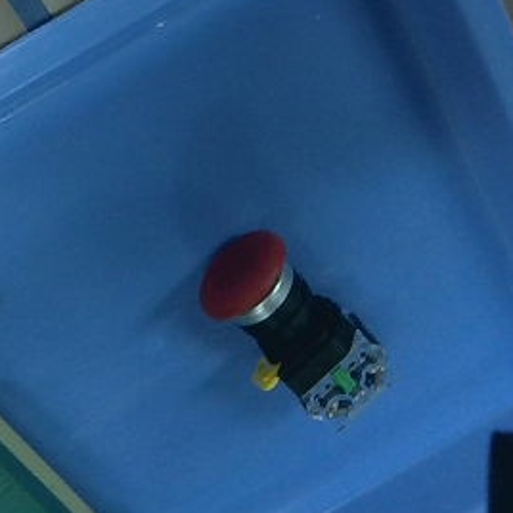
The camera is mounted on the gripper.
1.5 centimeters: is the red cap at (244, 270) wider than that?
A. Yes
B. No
A.
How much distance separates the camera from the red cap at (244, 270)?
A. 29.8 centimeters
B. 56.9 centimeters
A.
